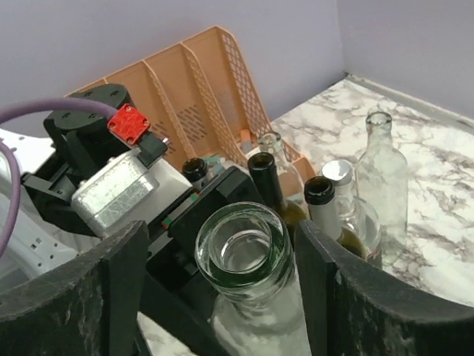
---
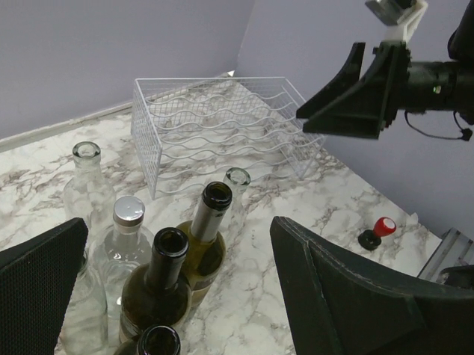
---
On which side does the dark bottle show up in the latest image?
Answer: Left.
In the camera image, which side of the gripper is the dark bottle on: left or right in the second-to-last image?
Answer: Right.
